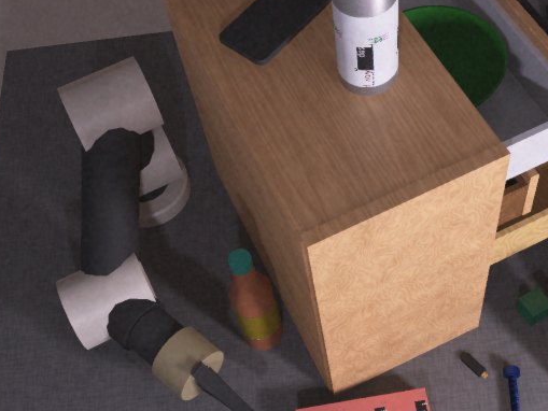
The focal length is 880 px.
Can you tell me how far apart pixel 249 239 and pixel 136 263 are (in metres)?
0.236

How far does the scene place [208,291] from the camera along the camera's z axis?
4.466ft

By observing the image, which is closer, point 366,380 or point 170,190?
point 366,380

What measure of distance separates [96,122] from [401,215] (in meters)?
0.493

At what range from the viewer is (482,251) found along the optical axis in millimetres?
1070

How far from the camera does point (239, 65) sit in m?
1.009

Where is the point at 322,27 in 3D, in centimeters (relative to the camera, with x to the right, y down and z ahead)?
(5.6, -20.7, 102.4)

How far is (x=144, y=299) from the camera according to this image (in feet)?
3.984

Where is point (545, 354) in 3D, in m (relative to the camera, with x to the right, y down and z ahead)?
(0.383, 0.211, 1.245)

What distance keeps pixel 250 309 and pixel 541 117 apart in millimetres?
446

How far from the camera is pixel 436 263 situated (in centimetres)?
103.9

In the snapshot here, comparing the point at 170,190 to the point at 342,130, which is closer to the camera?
the point at 342,130

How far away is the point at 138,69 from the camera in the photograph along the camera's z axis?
3.992ft

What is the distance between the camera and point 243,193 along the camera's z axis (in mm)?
1201

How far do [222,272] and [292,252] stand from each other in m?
0.415

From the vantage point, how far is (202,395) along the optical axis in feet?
4.182
